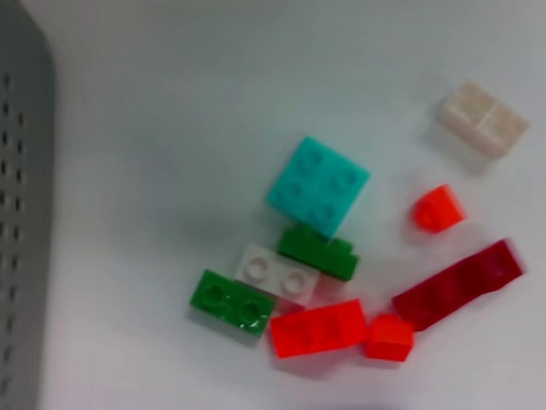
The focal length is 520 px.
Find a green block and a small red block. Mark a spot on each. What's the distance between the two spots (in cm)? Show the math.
Green block: pixel (220, 296), depth ≈ 19.8 cm
Small red block: pixel (391, 335), depth ≈ 19.2 cm
Gap across the image ≈ 6.5 cm
Depth gap = 19.8 - 19.2 = 0.6 cm
Straight-line distance = √(gap across the image² + depth gap²) = √(6.5² + 0.6²) = 6.5 cm
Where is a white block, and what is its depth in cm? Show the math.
Location: (277, 275)
Opposite edges: (241, 260), (313, 290)
Size in pixels = √((313 - 241)² + (290 - 260)²) = 78 px
Physical size ≈ 3.0 cm
Distance from the camera = focal length × physical size / size in pixels = 520 × 3.0 / 78 = 20.0 cm
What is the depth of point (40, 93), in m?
0.204
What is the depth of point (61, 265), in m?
0.209
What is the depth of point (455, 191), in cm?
21.0
